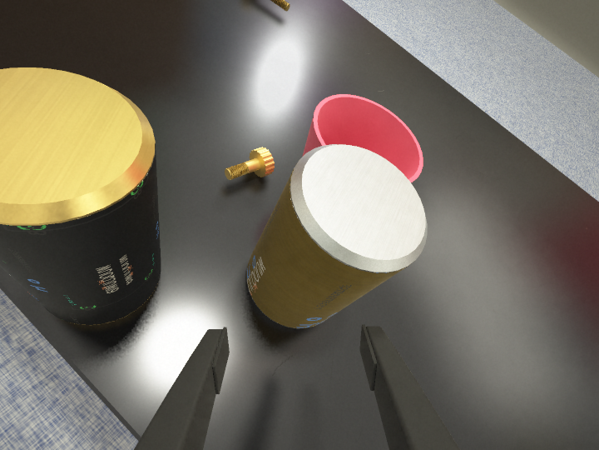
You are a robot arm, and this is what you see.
The bolt @ [256, 163] closer than 60 cm to the lens? (Y/N)
Y.
What's the depth to the can @ [334, 235]?
About 13.4 cm.
Distance to the spot at [21, 36] exceeds distance to the spot at [305, 318] by how much?
About 7.3 cm.
how far away is the spot at [241, 369] from the camera in this shot
About 19.8 cm.
Report the depth value at the spot at [569, 324].
About 31.7 cm.
Which of these two is further from the camera: the spot at [428, 61], the spot at [543, 396]?
The spot at [428, 61].
Camera-to-spot at [586, 355] range?
About 30.4 cm.
How far apart, point to point, are the bolt @ [256, 163] and the can @ [334, 235]?
About 15.0 cm.
